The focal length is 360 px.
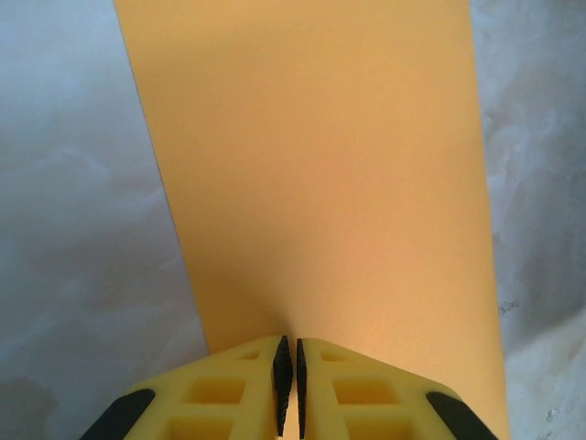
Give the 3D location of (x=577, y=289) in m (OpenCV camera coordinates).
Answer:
(0.134, 0.030, 0.164)

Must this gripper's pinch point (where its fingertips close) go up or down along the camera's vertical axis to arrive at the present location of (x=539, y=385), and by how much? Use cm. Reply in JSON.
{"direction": "down", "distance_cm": 3.7}

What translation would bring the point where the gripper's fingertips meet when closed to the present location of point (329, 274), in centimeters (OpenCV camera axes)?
(1.1, -2.0, 0.5)

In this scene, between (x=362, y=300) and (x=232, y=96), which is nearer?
(x=232, y=96)

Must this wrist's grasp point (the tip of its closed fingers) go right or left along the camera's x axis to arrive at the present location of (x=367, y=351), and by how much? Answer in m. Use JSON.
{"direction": "right", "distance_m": 0.023}

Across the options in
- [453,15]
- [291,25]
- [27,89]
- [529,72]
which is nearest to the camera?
[27,89]

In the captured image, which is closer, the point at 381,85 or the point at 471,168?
the point at 381,85

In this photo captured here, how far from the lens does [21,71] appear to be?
6.3 centimetres

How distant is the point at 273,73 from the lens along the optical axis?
0.085 metres

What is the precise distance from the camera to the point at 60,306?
0.070 meters

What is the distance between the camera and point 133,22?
0.071 metres

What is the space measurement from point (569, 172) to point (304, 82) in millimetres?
131

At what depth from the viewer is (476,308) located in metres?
0.131

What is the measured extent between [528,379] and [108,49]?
0.190 m

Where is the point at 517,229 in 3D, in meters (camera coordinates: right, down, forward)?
(0.089, 0.002, 0.137)

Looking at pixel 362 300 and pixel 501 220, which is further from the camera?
pixel 501 220

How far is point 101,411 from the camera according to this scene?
2.96 inches

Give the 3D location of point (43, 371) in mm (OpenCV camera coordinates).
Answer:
(-48, 29, 70)

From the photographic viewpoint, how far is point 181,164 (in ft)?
0.255

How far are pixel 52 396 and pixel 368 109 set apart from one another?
99 millimetres

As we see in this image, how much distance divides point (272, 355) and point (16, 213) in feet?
0.188

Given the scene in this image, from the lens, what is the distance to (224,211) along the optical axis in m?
0.083

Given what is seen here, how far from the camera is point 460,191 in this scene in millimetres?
120

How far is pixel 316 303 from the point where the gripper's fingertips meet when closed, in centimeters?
1.5

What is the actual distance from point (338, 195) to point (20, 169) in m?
0.070

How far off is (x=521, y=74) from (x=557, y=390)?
142mm

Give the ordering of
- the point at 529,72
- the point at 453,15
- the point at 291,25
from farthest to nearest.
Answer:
the point at 529,72 → the point at 453,15 → the point at 291,25
